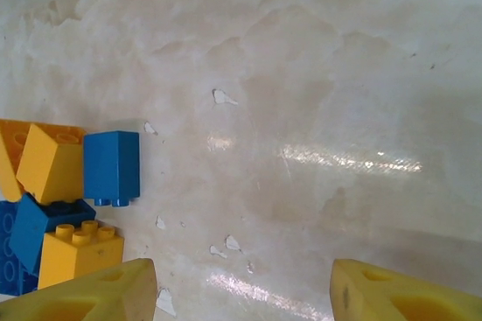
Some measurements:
Prompt: If this photo were flipped vertically, which side would the yellow brick at pixel (80, 252) be on, right or left?
Response: left

Prompt: Which of the gripper's sides, right or left, faces the yellow brick at pixel (80, 252) from the wrist camera's view?
Response: left

Prompt: Plotting raw top-origin pixel (x, y) centers on a standard y-up chart, which point sits nearer the chart's bottom, the blue brick at pixel (112, 167) or the yellow brick at pixel (80, 252)?
Response: the blue brick

